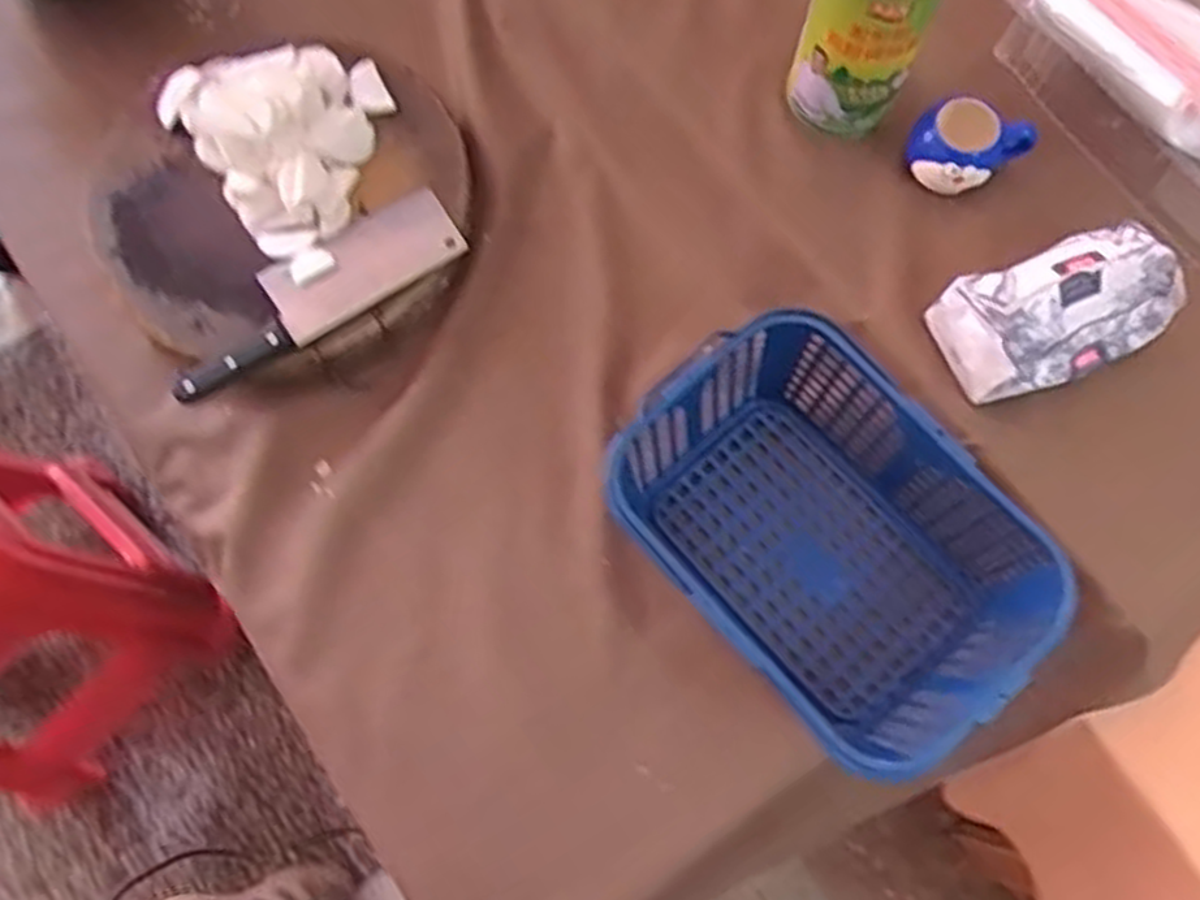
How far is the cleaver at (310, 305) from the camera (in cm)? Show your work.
Edge pixels: (172, 391), (465, 238)
Physical span ≈ 30.2 cm
Span in the image = √((465 - 172)² + (391 - 238)²) = 331 px
Focal length ≈ 960 px
Depth = focal length × physical span / span in the image = 960 × 30.2 / 331 = 87.6 cm
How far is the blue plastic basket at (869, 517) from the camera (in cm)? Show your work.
Edge pixels: (673, 372), (1003, 710)
Physical span ≈ 38.7 cm
Span in the image = √((1003 - 673)² + (710 - 372)²) = 472 px
Depth = focal length × physical span / span in the image = 960 × 38.7 / 472 = 78.7 cm
